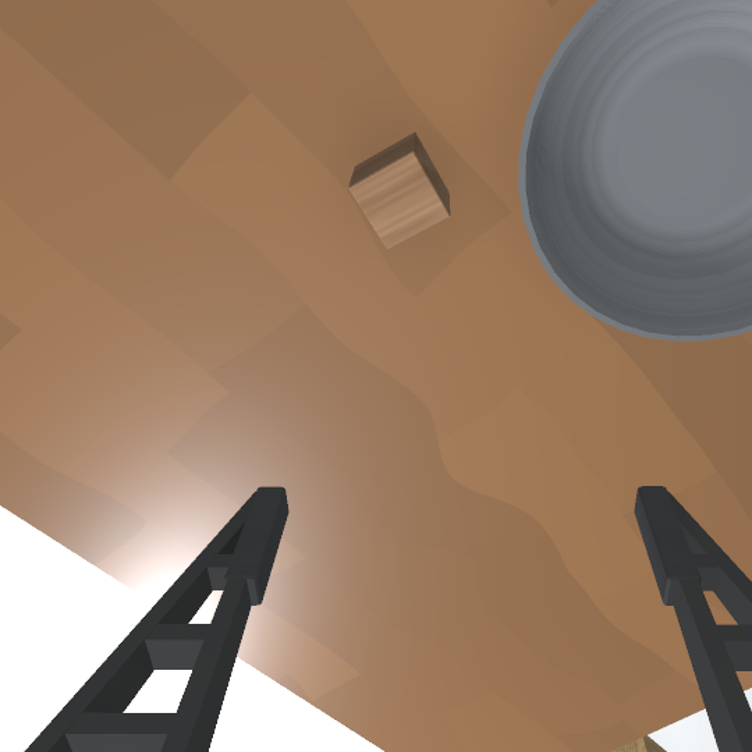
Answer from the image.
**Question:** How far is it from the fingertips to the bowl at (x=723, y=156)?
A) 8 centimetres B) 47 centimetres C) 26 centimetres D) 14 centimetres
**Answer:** C)

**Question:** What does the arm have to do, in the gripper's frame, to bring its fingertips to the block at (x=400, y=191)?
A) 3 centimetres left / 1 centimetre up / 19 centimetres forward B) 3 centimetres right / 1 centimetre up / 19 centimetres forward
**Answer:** A)

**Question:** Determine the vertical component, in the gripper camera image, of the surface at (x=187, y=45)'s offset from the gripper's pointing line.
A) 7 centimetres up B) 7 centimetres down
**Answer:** A)

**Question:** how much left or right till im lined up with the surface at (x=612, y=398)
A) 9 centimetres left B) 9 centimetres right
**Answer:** B)

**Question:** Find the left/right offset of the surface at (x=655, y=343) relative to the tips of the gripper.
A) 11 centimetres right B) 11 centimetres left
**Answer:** A)

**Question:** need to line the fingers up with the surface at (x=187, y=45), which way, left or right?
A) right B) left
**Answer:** B)

